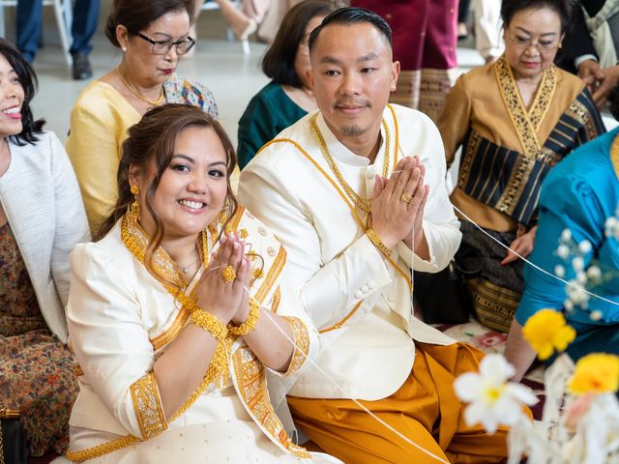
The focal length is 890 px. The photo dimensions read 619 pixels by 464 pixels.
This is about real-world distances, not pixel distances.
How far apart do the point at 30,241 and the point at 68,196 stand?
18 cm

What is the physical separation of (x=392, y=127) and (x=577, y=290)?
3.68 ft

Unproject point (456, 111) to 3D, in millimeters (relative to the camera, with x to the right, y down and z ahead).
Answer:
(502, -410, 3041)

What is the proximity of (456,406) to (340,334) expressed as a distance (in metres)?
0.32

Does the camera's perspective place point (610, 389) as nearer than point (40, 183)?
Yes

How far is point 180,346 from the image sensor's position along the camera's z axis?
5.27 feet

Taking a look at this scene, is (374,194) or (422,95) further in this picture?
(422,95)

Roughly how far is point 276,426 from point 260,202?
55 centimetres

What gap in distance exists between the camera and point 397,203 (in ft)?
6.60

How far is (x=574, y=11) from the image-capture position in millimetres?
3189

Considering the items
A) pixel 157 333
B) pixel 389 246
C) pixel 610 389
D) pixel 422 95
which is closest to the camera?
pixel 610 389

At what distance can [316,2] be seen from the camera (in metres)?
2.90

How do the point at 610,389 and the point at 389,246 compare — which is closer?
the point at 610,389

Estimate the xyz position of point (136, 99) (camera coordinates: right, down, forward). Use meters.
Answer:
(-0.56, -0.43, 2.88)

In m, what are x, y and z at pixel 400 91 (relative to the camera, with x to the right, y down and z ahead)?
(0.39, -0.61, 3.84)

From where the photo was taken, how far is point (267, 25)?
5.87 meters

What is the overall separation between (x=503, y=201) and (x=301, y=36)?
34.2 inches

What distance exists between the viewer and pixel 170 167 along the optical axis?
1.74 meters

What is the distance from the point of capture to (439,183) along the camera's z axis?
226 centimetres

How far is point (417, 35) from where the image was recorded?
3777 mm

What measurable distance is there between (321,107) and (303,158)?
0.42 ft

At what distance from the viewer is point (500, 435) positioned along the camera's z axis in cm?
211

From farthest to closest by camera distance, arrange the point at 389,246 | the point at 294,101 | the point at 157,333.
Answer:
the point at 294,101 > the point at 389,246 > the point at 157,333
